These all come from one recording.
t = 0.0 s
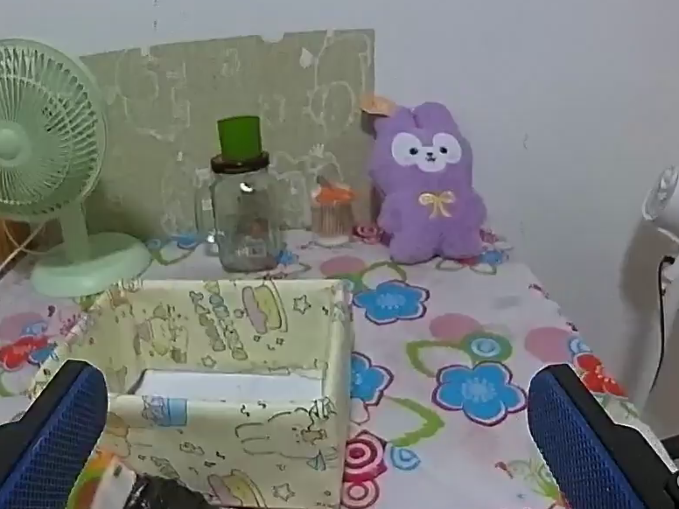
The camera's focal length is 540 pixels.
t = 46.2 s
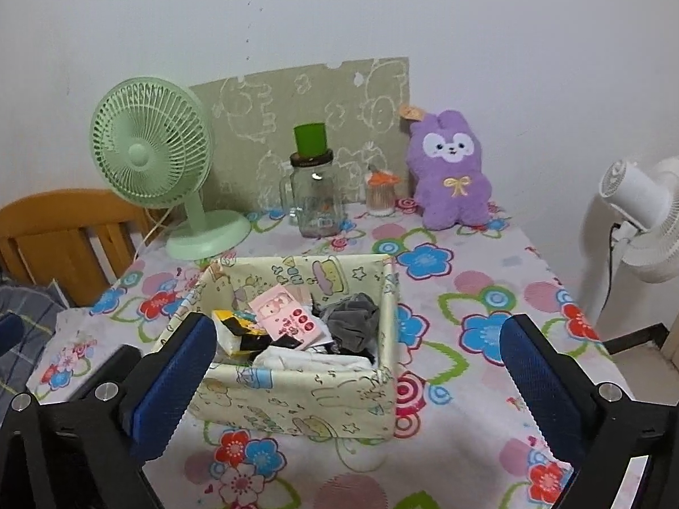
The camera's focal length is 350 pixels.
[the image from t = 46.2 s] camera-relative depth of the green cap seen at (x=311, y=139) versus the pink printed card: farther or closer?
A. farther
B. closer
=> A.
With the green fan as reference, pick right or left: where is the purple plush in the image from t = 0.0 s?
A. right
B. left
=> A.
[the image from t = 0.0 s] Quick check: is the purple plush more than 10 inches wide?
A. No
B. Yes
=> A.
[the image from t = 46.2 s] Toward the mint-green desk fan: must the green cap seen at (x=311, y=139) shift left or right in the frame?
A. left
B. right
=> A.
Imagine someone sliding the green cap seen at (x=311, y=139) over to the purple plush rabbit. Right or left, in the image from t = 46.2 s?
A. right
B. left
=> A.
